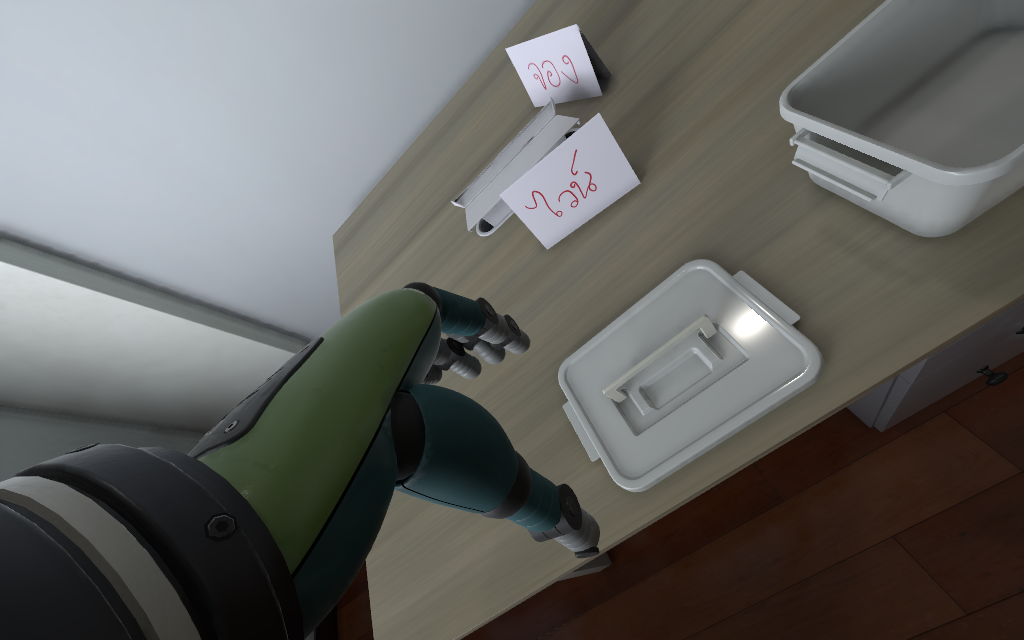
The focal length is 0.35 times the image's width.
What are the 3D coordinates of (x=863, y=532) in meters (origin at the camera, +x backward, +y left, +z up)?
(-0.832, -0.763, -0.461)

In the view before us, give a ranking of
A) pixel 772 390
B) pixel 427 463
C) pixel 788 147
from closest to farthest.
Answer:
pixel 427 463 < pixel 772 390 < pixel 788 147

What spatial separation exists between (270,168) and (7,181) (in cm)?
61.2

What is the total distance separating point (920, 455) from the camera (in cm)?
82.5

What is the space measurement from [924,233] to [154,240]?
5.800 ft

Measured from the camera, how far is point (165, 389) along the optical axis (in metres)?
1.51

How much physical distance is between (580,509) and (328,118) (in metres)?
1.36

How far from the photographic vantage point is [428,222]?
3.109ft

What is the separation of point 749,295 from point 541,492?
40.3 cm

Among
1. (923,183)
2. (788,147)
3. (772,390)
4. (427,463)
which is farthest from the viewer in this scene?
(788,147)

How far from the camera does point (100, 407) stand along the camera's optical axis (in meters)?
1.46

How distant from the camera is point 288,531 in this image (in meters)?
0.06

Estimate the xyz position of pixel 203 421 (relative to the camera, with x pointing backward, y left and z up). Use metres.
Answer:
(-1.693, 1.362, -0.448)

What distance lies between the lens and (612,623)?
104.3cm

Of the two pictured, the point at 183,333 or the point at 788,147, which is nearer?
the point at 788,147

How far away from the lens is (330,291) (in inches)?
62.45

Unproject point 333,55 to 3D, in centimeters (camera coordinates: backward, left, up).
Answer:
(-107.4, 50.0, 74.1)

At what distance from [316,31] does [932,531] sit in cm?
184.3

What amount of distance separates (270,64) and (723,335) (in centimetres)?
129.2

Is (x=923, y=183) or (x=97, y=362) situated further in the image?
(x=97, y=362)

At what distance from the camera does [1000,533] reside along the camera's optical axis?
0.73 m

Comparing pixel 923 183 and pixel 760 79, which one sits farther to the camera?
pixel 760 79

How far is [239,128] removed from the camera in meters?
1.11
